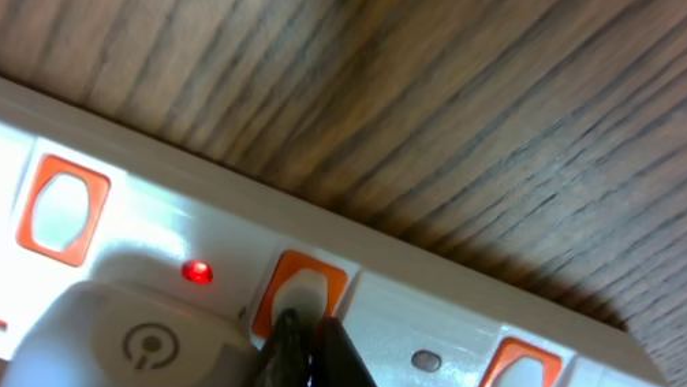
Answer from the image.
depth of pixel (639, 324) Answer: 128 mm
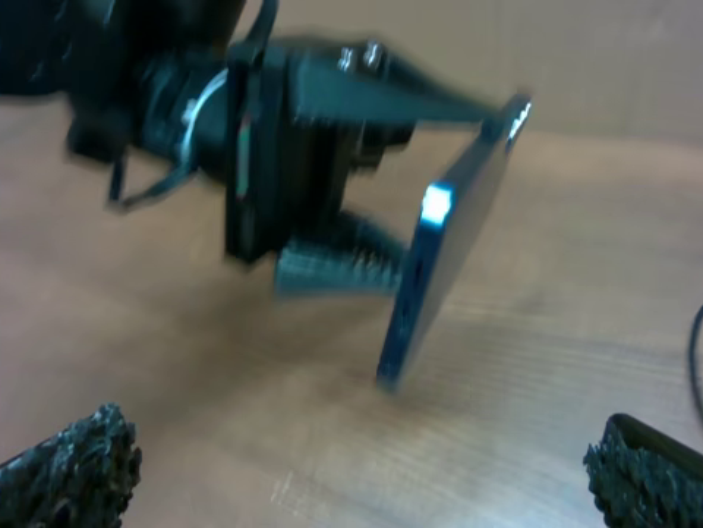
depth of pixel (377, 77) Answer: 175 mm
